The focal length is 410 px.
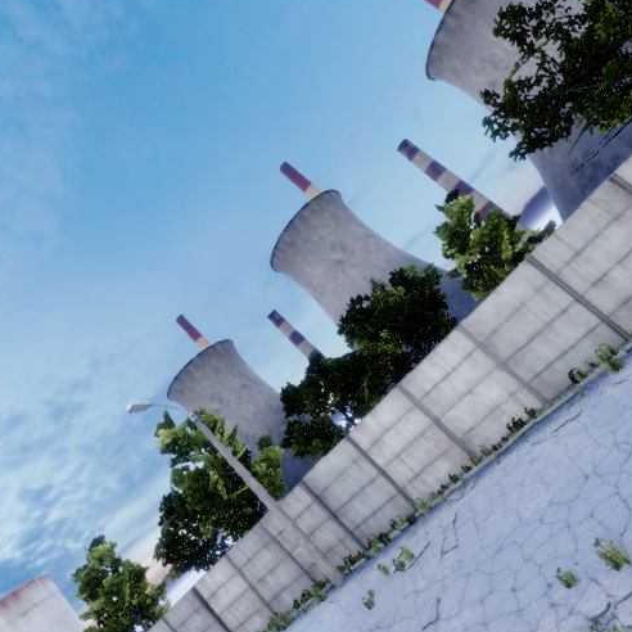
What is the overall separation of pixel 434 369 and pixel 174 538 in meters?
18.0

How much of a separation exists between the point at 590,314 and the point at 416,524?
8657mm

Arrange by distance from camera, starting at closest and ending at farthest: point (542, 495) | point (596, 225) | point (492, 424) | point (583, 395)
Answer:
point (542, 495)
point (583, 395)
point (596, 225)
point (492, 424)

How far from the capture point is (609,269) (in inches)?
503

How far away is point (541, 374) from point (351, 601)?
31.2ft

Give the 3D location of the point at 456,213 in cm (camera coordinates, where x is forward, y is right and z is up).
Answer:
(1796, 576, 408)

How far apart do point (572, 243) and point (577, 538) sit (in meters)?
8.94

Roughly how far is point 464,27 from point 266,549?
321 feet

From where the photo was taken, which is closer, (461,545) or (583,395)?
(461,545)

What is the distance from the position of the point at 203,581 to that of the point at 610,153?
3416 inches

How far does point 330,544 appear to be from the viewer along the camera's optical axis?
632 inches

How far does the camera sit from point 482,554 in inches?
353

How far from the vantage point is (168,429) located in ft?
67.6

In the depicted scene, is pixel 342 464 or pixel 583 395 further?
pixel 342 464

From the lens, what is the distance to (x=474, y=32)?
8468 centimetres

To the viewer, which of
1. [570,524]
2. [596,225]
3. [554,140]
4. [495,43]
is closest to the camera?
[570,524]

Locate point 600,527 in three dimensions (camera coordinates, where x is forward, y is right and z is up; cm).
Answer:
(688, 473, -358)

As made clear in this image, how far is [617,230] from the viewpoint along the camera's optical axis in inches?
498

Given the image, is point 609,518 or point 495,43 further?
point 495,43

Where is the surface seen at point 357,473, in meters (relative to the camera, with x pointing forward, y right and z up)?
(15.64, 1.59, -6.22)

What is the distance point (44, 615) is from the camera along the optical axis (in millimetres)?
42828

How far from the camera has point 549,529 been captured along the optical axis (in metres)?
7.88

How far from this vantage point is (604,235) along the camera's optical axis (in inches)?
502
